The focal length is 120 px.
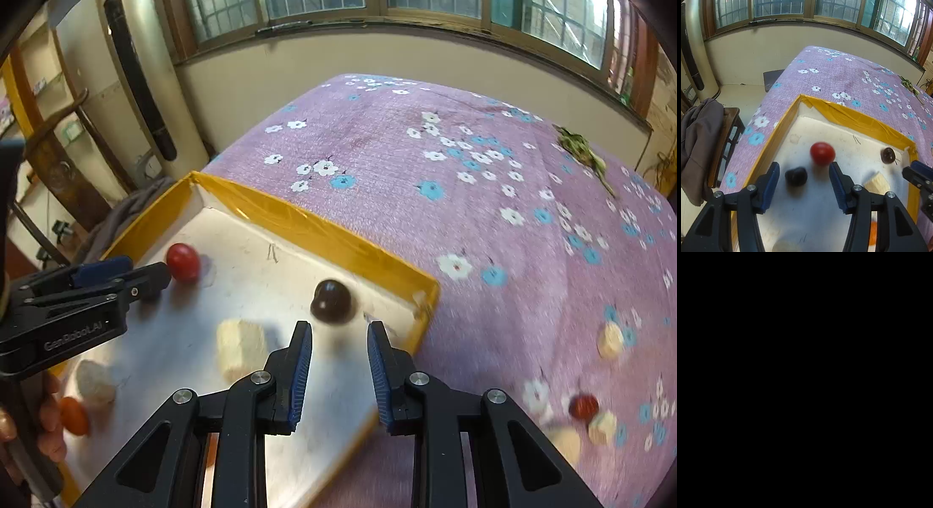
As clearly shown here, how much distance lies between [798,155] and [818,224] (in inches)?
3.70

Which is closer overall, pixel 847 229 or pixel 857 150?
pixel 847 229

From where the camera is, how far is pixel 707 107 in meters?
0.47

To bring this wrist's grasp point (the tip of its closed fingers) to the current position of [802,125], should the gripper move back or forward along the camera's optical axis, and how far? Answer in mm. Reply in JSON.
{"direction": "forward", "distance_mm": 57}

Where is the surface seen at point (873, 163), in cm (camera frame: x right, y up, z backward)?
(10.5, -5.8, -16.1)

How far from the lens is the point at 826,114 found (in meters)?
0.18

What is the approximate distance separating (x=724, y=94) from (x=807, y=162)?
1.71 metres

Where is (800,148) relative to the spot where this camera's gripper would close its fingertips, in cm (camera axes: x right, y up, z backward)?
(-0.4, 1.2, -3.4)

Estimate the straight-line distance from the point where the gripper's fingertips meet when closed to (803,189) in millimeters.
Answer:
34

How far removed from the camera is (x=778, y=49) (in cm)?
101.6

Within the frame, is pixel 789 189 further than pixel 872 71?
No

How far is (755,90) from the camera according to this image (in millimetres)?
1398

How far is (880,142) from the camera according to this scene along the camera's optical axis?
0.18 m

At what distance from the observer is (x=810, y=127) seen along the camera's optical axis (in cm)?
18.5

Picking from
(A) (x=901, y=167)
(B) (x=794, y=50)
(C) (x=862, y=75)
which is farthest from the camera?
(B) (x=794, y=50)

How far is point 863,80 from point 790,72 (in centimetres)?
21.1

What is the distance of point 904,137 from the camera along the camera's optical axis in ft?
0.51

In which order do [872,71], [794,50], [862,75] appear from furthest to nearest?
[794,50] > [872,71] > [862,75]

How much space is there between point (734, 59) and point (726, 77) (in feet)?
1.25

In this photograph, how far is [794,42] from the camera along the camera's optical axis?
3.104 ft

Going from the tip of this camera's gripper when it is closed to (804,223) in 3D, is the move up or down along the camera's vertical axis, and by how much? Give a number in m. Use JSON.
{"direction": "down", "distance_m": 0.070}

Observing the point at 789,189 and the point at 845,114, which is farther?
the point at 845,114

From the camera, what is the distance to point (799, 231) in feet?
0.32

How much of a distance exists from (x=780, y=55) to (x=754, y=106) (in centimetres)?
63.4

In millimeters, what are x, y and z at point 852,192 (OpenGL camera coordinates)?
(33, -47, -71)

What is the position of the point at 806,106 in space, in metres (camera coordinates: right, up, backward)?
(0.000, 0.029, -0.179)

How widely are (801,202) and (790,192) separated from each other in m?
0.02
